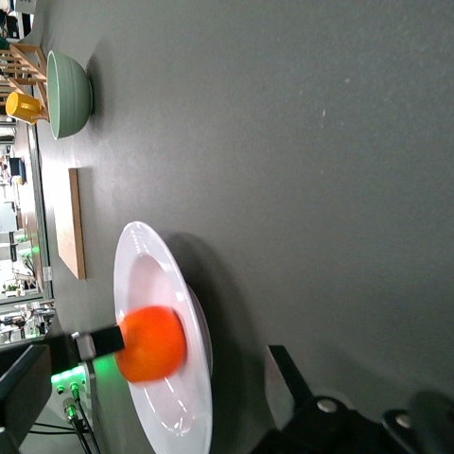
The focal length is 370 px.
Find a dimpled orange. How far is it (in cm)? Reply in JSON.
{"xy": [154, 352], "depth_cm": 30.1}
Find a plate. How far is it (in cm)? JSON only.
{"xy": [173, 406], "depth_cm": 33.9}
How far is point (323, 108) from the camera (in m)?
0.173
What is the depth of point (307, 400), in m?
0.108
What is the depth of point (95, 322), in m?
0.746
